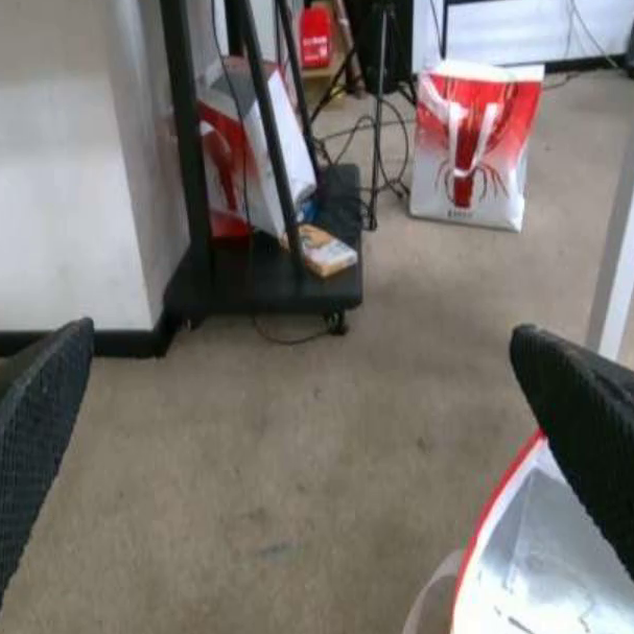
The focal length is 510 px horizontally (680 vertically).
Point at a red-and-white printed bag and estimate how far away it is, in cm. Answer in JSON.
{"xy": [478, 145], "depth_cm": 123.8}
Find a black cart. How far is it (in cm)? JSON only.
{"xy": [256, 280], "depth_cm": 107.8}
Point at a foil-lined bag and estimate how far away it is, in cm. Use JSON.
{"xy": [547, 571], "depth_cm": 37.2}
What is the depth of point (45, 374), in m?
0.095
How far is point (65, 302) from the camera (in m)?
1.030
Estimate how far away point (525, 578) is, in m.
0.385
